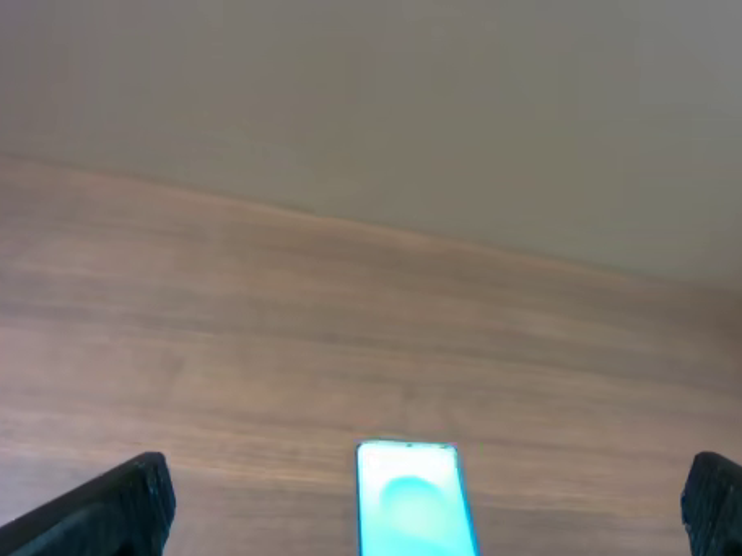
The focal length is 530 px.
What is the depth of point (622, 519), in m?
0.362
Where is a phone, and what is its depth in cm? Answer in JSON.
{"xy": [419, 545], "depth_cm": 29.9}
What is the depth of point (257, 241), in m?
0.538
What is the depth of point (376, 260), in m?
0.569
